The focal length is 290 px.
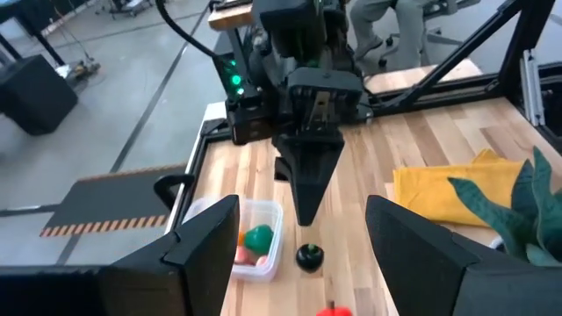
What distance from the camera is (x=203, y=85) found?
282.1 cm

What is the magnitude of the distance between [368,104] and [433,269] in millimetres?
668

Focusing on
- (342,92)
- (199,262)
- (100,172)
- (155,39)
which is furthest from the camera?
(155,39)

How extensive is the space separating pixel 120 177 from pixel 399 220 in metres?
2.40

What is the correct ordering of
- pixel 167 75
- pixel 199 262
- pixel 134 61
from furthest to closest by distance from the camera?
pixel 134 61
pixel 167 75
pixel 199 262

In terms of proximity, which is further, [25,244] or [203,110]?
[203,110]

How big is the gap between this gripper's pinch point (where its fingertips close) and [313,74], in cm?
14.9

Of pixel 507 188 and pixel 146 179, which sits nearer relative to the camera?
pixel 507 188

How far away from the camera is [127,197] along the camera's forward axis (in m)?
1.97

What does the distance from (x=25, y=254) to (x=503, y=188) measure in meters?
2.49

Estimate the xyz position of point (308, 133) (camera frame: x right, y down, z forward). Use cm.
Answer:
(2.2, -2.3, 24.8)

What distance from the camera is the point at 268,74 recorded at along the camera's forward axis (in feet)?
0.86

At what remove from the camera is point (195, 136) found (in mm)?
2266

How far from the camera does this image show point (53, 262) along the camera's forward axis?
171.6cm

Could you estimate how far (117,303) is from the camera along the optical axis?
3.8cm

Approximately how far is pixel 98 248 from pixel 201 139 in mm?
1453

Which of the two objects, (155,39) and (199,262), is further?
(155,39)

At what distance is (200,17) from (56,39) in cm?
233.6

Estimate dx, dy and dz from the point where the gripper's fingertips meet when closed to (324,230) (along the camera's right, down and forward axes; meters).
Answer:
(0.065, 0.107, 0.404)

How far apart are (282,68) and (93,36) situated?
228.60 inches

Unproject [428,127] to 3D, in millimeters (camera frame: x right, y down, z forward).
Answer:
(326, -73, 634)

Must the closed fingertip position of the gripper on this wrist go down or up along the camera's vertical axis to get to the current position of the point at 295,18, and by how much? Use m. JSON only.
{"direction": "up", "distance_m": 0.126}

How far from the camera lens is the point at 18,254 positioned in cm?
181.4

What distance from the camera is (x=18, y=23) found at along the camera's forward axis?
3386mm

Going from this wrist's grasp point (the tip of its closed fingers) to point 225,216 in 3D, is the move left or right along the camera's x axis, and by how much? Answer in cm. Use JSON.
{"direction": "left", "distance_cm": 2.7}

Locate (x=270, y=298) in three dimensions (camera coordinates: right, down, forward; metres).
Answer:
(-0.019, 0.219, 0.448)

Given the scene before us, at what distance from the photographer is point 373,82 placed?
79.5 centimetres
